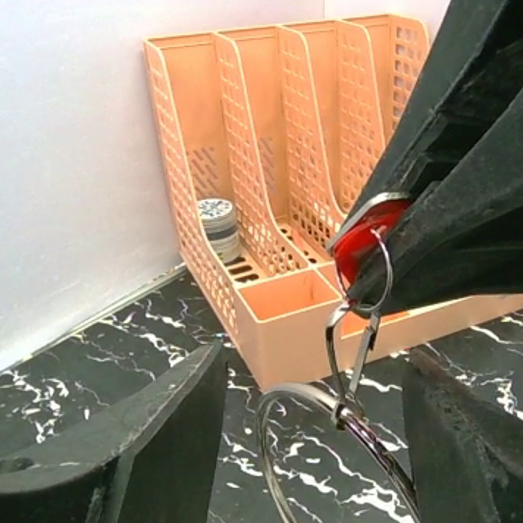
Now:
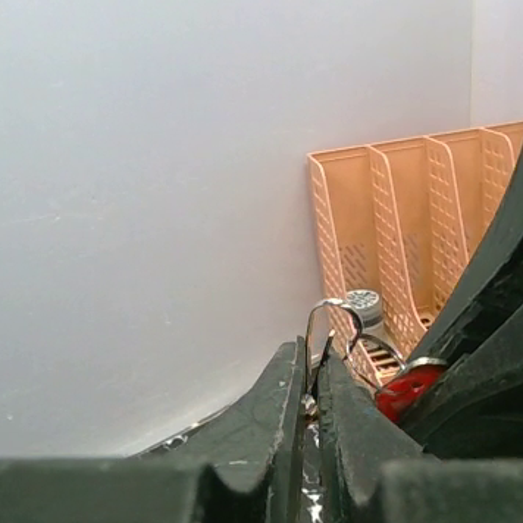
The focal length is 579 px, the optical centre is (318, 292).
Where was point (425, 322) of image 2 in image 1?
[284, 232]
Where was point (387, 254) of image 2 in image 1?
[239, 158]
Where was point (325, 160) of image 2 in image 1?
[165, 47]
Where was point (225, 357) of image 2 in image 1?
[58, 278]
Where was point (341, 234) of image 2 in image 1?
[187, 135]
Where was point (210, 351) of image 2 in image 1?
[39, 272]
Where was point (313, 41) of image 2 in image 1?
out of view
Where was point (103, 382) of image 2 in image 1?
out of view
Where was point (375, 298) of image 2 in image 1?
[228, 207]
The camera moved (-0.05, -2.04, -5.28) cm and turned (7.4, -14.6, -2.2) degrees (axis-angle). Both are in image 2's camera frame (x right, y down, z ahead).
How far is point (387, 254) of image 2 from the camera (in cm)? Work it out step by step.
Match in image 1: (239, 158)
Lens distortion: small
Corrected for the turn = (239, 158) rotated by (-7.4, 14.6, 2.2) degrees = (391, 235)
Parallax in y = 235 − 254 = -19 px
Pixels from centre = 235 − 292 = -57 px
Depth = (focal length × move down − pixels from centre × move ahead) / parallax = (579 × (-2.04) − (-57) × (-5.28)) / (-19) = (-1181.16 − 300.96) / (-19) = -1482.12 / (-19) = 78.0 cm
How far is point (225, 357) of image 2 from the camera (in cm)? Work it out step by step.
Match in image 1: (58, 278)
Lens distortion: small
Corrected for the turn = (58, 278) rotated by (-7.4, 14.6, 2.2) degrees = (219, 345)
Parallax in y = 345 − 357 = -12 px
Pixels from centre = 345 − 292 = 53 px
Depth = (focal length × move down − pixels from centre × move ahead) / parallax = (579 × (-2.04) − 53 × (-5.28)) / (-12) = (-1181.16 − (-279.84)) / (-12) = -901.32 / (-12) = 75.1 cm
